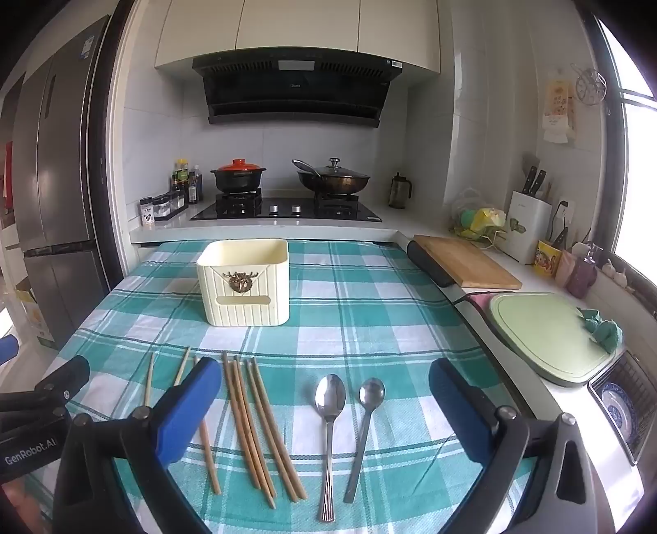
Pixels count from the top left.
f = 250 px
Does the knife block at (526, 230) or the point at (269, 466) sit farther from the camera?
the knife block at (526, 230)
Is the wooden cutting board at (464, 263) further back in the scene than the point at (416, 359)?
yes
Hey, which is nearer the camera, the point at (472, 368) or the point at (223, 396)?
the point at (223, 396)
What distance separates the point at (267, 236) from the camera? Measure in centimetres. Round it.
around 84 centimetres
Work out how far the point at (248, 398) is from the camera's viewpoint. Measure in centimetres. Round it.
around 31 centimetres
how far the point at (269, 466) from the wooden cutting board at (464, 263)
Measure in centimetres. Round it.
around 62 centimetres
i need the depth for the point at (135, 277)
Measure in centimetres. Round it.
around 57 centimetres
